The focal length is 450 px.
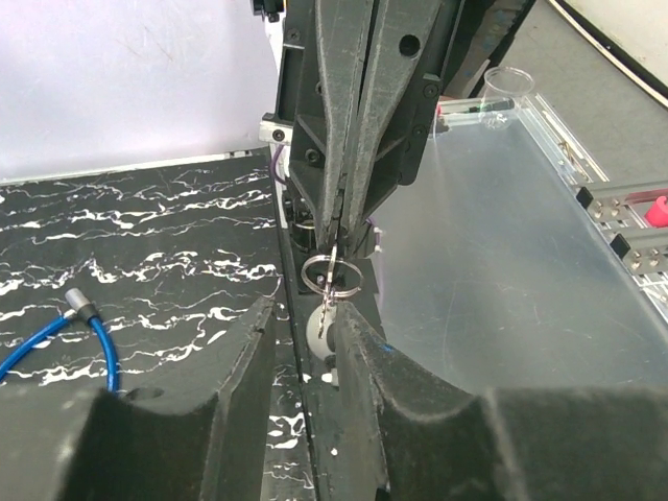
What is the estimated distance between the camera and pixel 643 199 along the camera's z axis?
0.779 m

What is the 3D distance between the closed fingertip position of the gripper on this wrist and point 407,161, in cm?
9.7

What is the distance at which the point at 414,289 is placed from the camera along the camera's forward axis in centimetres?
66.1

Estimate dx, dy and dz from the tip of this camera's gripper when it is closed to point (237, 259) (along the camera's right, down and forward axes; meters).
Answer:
(-0.138, -0.006, 0.539)

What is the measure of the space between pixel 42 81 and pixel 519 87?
90.6cm

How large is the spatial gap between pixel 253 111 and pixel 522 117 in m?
0.542

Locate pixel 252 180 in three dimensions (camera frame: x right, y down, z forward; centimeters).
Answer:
(-14.7, -12.6, 80.1)

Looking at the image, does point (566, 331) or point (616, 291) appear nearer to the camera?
point (566, 331)

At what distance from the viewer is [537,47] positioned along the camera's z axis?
276.8cm

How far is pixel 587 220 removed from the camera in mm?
762

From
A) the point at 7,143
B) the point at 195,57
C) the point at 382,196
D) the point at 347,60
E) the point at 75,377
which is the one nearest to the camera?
the point at 347,60

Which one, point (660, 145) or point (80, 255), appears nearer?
point (80, 255)

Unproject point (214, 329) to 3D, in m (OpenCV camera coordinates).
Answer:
(-0.164, 0.108, 0.609)

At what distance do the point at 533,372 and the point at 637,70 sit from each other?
2685 mm

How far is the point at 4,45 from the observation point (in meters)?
0.660

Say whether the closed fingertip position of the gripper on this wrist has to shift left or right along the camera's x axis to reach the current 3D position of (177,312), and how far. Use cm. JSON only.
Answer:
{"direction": "left", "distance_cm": 21.0}

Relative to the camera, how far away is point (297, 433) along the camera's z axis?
525 mm

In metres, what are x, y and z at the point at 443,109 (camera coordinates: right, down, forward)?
(0.223, -0.291, 0.943)

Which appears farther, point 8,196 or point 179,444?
point 8,196

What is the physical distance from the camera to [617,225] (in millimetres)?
741

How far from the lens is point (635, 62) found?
102.14 inches

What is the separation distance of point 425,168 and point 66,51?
2.053ft

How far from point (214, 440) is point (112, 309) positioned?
0.637 m

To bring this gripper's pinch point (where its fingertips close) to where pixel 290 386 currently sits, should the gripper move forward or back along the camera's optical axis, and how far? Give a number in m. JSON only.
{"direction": "forward", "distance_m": 0.414}

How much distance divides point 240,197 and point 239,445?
71.2 cm

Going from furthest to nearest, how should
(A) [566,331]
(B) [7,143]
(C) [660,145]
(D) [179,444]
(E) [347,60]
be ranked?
(C) [660,145] > (B) [7,143] > (A) [566,331] > (E) [347,60] > (D) [179,444]

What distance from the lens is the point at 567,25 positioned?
116.28 inches
